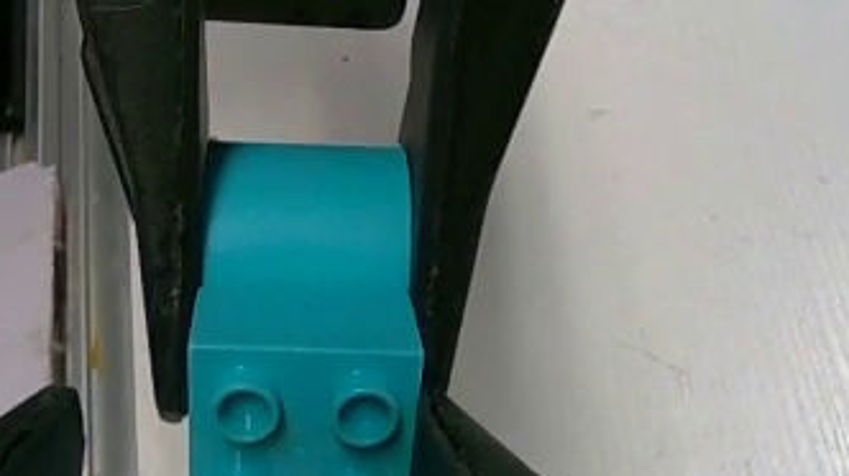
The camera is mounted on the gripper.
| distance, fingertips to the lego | 2.0 centimetres |
